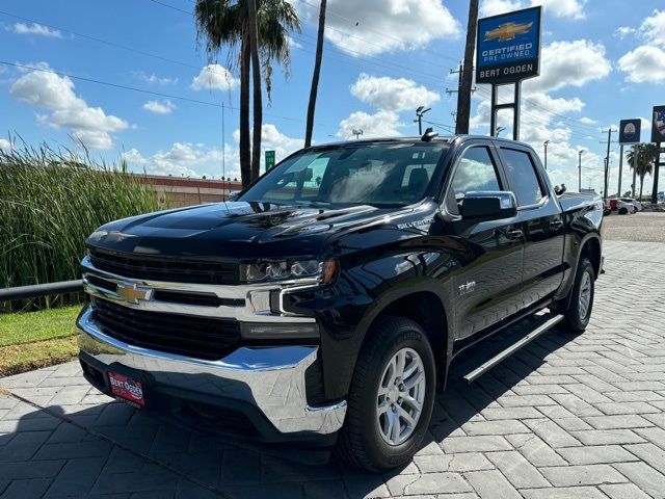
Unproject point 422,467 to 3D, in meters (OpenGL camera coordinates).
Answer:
(0.51, -1.23, -3.01)

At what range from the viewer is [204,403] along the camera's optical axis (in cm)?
242

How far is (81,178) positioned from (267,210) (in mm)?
5348

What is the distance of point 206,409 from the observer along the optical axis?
7.98 ft

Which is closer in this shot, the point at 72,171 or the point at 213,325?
the point at 213,325

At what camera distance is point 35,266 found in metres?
6.75

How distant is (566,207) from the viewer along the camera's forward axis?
16.8 feet

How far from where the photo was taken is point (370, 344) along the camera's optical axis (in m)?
2.64

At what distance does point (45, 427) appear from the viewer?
11.5 ft

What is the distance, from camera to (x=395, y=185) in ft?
11.6

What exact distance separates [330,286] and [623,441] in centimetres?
226

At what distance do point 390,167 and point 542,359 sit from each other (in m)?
2.54

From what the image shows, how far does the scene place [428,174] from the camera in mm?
3516

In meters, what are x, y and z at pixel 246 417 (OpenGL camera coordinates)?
(-0.38, -0.73, -2.34)

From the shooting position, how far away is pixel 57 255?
6.89m

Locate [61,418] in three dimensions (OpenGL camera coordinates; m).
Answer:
(-1.84, -1.15, -3.63)

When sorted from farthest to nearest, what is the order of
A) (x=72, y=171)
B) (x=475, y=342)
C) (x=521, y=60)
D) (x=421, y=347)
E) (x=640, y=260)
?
1. (x=521, y=60)
2. (x=640, y=260)
3. (x=72, y=171)
4. (x=475, y=342)
5. (x=421, y=347)

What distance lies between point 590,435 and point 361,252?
206 cm

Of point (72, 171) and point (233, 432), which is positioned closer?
point (233, 432)

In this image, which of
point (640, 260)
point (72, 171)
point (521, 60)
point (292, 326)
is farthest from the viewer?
point (521, 60)

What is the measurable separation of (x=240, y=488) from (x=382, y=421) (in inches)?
32.4

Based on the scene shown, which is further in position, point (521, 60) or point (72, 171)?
point (521, 60)

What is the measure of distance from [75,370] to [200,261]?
275 centimetres
